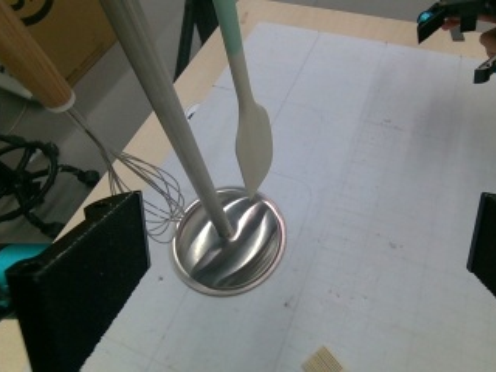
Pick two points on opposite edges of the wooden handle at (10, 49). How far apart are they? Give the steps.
Real span ≈ 1.7 cm
Endpoints: (0, 60), (28, 33)
Span in pixels = √((28 − 0)² + (60 − 33)²) = 39 px
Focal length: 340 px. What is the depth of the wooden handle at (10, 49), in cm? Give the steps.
Depth = focal length × real span / span in pixels = 340 × 1.7 / 39 = 14.8 cm
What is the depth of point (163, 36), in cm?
172.7
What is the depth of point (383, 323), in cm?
36.1
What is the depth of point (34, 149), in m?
1.229
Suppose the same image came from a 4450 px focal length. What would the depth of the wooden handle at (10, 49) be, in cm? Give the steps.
Depth = focal length × real span / span in pixels = 4450 × 1.7 / 39 = 194.0 cm
